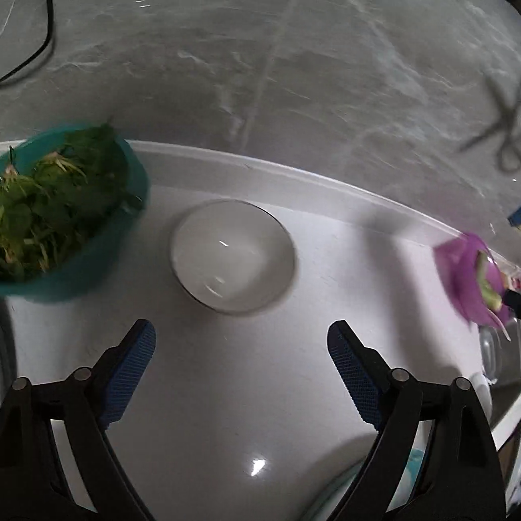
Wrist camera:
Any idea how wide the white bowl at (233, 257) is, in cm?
13.7 centimeters
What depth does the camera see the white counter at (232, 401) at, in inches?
7.8 inches
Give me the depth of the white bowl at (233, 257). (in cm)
26.5 centimeters
